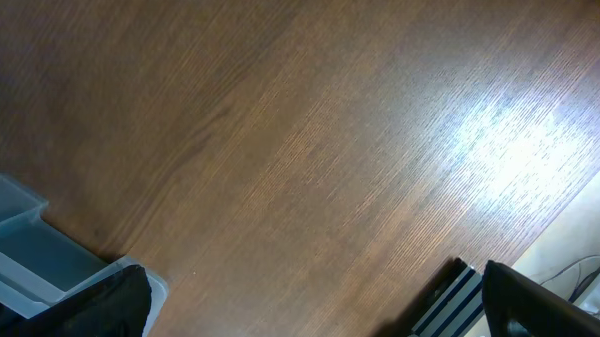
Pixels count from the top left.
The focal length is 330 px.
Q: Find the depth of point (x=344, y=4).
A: roughly 0.337 m
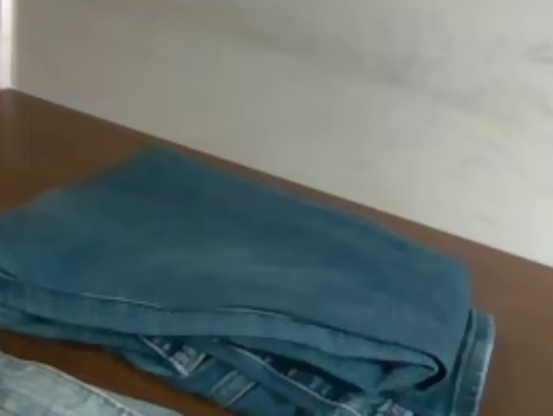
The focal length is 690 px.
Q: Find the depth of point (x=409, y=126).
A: roughly 0.608 m
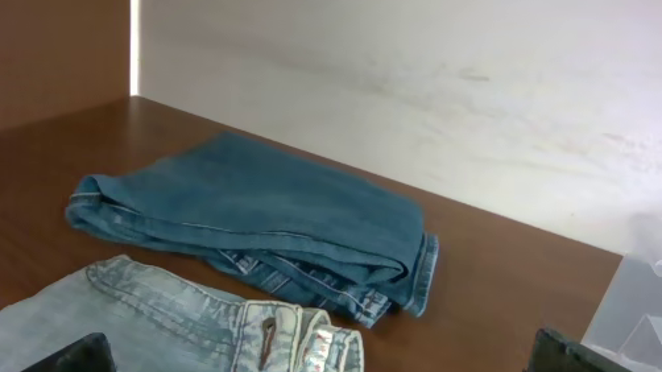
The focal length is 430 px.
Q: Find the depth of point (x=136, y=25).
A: roughly 0.682 m
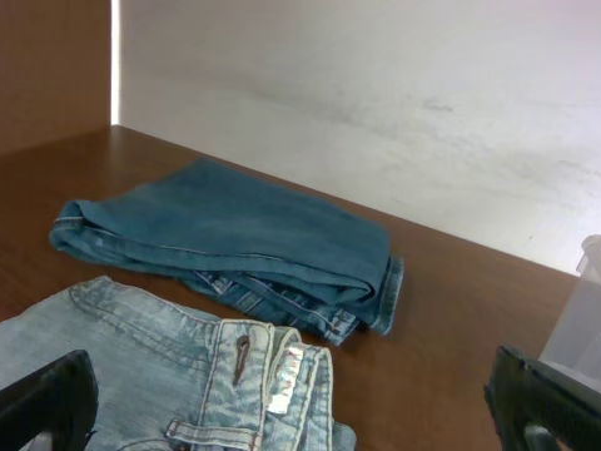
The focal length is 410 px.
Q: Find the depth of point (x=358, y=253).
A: roughly 0.418 m
